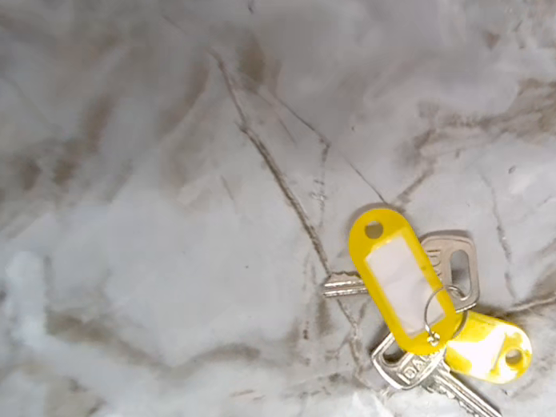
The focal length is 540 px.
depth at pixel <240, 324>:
0.194m
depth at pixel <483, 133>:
0.172m
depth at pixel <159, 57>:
0.193m
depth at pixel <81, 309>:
0.204m
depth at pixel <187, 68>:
0.191m
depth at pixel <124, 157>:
0.197m
